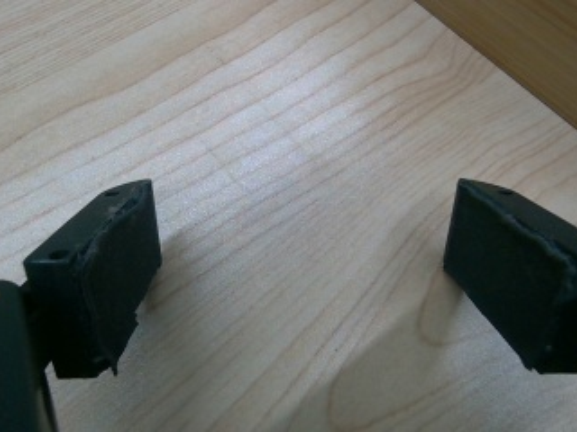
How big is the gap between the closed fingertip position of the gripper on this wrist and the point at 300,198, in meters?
0.002

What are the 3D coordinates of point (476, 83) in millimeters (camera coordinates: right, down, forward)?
(60, -43, 127)

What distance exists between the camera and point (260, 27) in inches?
5.24

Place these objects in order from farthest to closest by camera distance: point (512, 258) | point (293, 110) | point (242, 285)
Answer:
point (293, 110) → point (242, 285) → point (512, 258)

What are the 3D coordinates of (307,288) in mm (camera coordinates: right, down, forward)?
(5, 18, 99)

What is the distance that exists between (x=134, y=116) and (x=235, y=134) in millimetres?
32

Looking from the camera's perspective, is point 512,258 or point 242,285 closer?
point 512,258

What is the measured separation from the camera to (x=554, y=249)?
0.216 ft

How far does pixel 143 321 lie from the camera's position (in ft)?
0.311

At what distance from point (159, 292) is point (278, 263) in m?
0.031

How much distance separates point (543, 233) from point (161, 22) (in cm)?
12.9

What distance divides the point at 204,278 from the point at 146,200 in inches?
1.01

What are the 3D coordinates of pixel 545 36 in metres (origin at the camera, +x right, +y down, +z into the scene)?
(0.073, -0.051, 0.112)

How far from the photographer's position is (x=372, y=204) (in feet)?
0.357

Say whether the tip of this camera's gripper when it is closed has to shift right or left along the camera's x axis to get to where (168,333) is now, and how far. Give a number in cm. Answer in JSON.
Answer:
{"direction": "left", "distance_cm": 3.1}

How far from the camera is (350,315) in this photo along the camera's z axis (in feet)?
0.318

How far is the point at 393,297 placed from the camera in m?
0.099

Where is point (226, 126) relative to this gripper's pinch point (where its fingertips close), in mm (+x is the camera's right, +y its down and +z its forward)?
(-20, -22, 9)

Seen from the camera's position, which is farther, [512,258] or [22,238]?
[22,238]

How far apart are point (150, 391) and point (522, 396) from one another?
86mm

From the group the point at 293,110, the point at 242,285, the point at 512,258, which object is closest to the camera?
the point at 512,258

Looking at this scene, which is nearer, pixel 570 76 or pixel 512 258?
pixel 512 258

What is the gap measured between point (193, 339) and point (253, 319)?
0.049 ft

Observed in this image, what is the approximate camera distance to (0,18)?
0.131 meters

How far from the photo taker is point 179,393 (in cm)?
8.9

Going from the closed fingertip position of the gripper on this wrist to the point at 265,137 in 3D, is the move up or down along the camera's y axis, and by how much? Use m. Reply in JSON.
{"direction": "up", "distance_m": 0.019}

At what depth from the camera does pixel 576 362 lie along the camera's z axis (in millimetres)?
69
